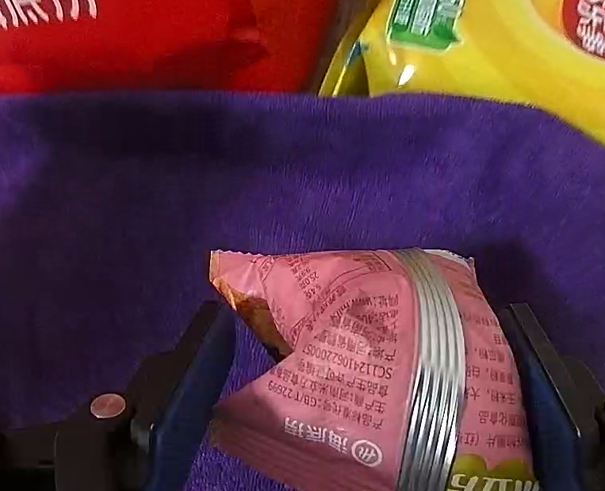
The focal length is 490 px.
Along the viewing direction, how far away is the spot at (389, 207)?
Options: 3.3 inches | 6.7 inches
6.7 inches
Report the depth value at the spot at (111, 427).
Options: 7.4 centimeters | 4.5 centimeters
7.4 centimeters
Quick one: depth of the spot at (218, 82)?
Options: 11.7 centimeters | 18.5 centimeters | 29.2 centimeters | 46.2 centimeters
18.5 centimeters
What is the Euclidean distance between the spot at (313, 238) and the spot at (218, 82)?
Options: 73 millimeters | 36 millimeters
73 millimeters
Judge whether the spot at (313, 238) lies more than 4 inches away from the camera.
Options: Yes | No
Yes
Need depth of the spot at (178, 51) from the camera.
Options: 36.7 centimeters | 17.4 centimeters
17.4 centimeters
